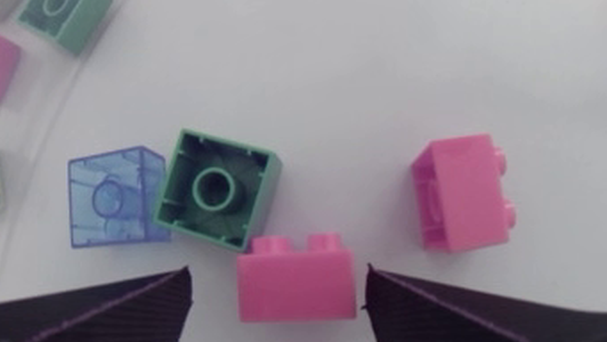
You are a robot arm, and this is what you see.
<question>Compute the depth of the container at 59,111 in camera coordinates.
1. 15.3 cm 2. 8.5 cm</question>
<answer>1</answer>
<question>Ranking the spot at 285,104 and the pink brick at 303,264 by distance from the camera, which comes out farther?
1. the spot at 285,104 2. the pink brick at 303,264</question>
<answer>1</answer>
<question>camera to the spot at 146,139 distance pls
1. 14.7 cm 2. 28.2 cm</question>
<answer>1</answer>
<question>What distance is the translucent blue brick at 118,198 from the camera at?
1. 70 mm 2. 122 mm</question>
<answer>2</answer>
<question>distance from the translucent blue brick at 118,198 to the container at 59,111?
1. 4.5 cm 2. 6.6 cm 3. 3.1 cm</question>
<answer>2</answer>
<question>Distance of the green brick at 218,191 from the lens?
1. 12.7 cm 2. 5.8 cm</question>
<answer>1</answer>
